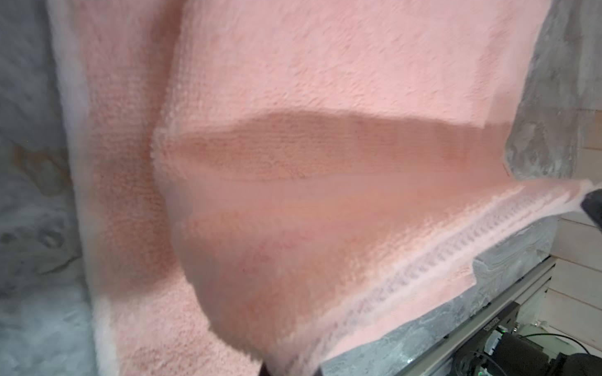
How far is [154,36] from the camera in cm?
8.9

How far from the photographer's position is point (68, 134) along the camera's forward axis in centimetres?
8.5

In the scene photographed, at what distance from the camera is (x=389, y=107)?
0.141m

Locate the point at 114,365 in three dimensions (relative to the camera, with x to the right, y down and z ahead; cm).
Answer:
(-7.6, 6.8, 11.0)

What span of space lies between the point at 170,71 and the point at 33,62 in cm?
3.7

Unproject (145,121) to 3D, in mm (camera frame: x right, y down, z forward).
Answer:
(-54, -21, 93)

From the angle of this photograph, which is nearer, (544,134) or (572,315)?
(544,134)

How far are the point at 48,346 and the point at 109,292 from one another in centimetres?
2.6

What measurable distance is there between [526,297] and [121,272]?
0.652 metres

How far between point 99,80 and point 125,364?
0.340 ft

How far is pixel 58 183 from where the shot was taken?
0.286 ft

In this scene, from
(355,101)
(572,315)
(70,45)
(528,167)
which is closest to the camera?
(70,45)

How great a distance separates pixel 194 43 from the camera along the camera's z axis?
0.088m

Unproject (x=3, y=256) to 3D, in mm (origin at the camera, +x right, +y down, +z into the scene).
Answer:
(-94, 20, 83)

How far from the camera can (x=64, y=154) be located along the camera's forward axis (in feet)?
0.283

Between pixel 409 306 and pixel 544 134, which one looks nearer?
pixel 409 306

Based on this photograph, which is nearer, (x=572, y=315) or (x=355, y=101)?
(x=355, y=101)

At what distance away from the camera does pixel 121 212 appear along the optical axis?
98mm

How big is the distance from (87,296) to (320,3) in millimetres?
133

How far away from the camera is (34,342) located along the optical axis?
0.093 meters

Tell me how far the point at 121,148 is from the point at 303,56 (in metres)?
0.071

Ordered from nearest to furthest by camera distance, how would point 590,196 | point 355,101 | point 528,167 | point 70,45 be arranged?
1. point 70,45
2. point 355,101
3. point 590,196
4. point 528,167

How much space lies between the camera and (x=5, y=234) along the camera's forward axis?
8.2cm
